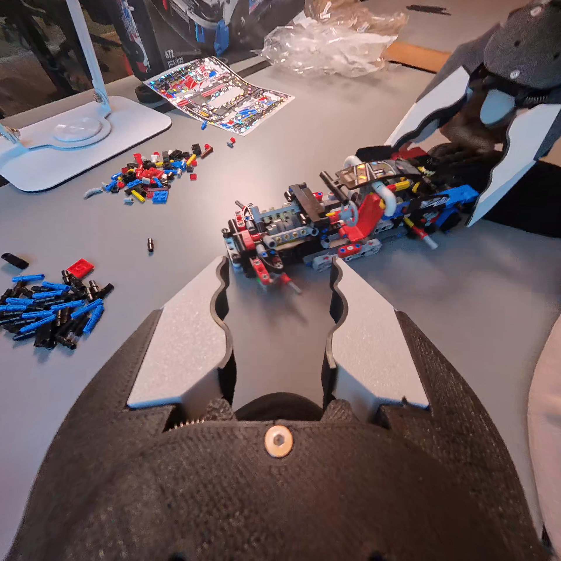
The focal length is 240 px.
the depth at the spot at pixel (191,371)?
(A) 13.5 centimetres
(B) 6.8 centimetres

(B)

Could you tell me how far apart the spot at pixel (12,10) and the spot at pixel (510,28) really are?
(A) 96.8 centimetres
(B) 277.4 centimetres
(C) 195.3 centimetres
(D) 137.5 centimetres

(C)

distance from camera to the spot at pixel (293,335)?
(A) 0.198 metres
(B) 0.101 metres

(A)

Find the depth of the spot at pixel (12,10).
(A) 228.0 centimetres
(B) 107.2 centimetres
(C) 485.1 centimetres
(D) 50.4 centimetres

(B)

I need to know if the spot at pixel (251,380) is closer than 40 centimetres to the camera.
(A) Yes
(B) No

(A)

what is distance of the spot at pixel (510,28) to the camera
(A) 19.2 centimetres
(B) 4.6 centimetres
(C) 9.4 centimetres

(A)

